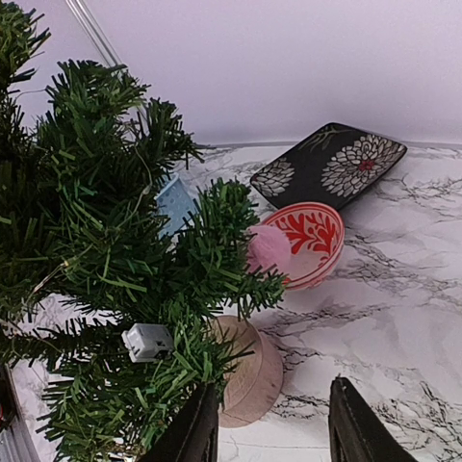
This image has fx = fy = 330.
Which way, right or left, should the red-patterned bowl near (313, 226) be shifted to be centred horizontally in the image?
left
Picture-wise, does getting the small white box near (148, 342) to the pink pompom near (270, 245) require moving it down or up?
up
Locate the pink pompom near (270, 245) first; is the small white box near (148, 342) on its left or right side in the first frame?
left
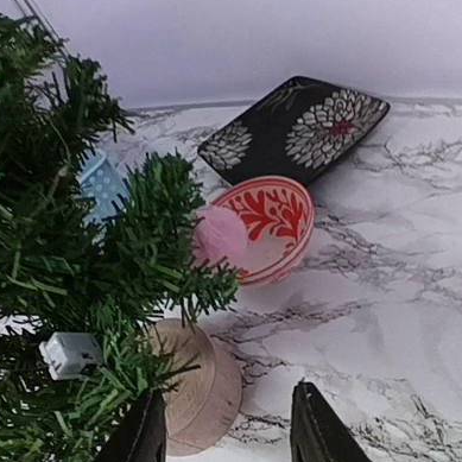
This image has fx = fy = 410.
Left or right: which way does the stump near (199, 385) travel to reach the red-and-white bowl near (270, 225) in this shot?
right
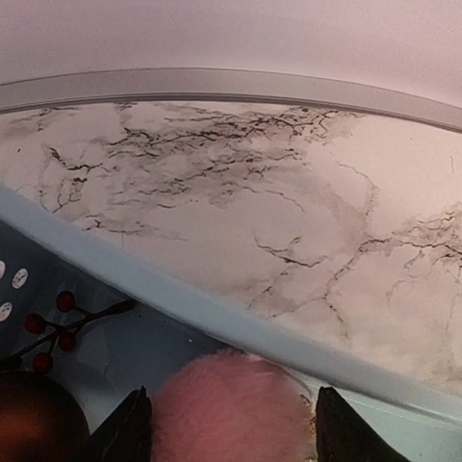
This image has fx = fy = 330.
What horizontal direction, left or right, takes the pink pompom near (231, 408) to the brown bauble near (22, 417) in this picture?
left
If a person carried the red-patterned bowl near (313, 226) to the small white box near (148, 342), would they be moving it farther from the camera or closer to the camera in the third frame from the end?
closer
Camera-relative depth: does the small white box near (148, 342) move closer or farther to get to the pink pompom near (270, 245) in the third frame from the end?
farther
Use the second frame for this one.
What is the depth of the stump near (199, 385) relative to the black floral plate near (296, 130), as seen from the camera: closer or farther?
closer
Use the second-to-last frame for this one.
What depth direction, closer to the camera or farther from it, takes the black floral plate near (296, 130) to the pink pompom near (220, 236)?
closer
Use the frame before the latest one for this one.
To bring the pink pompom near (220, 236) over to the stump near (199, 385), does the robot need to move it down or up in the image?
down
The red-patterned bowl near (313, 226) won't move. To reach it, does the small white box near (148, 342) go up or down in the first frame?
up
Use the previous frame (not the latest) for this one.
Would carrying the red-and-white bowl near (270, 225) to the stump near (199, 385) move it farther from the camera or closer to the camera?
closer
